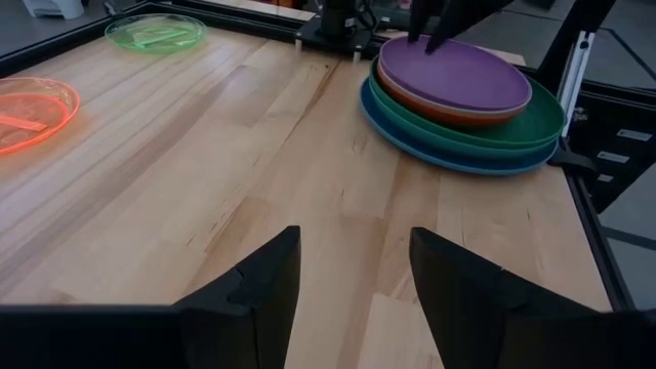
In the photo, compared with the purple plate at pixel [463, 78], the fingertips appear lower.
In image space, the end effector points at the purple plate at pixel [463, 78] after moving up.
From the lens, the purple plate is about 425 mm away.
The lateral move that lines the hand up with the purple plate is 160 mm right.
